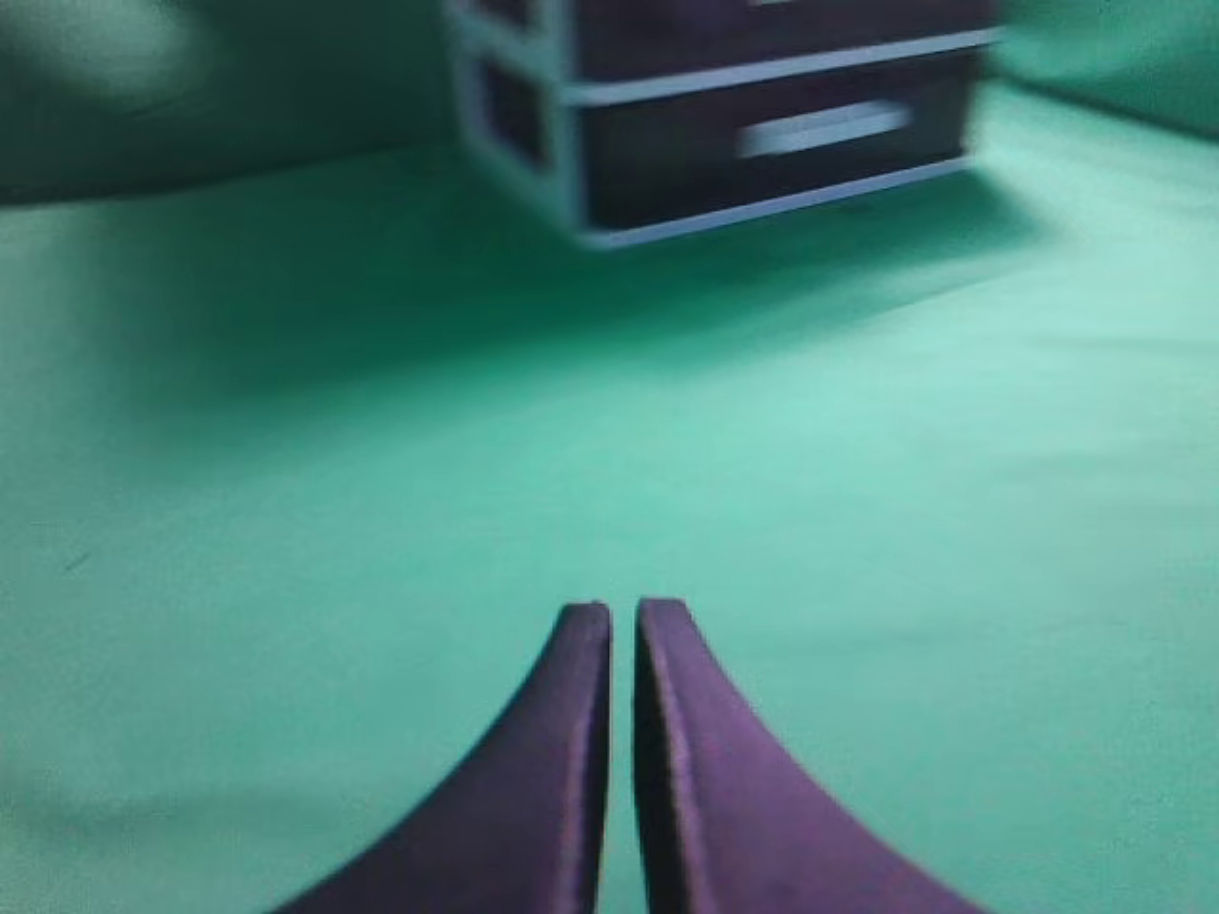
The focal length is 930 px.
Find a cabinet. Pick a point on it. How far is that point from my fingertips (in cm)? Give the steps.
Where the fingertips would meet: at (627, 672), depth ≈ 12.0 cm
Cabinet: at (574, 134), depth ≈ 56.3 cm
Forward = object depth - fingertip depth = 56.3 - 12.0 = 44.3 cm
Right of the fingertips ≈ -2.4 cm
Down from the fingertips ≈ -20.7 cm
Total distance = sqrt(forward^2 + right^2 + down^2) = sqrt(44.3^2 + (-2.4)^2 + (-20.7)^2) = 49.0 cm
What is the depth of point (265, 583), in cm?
35.5
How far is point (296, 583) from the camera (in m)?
0.355
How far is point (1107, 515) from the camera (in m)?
0.382
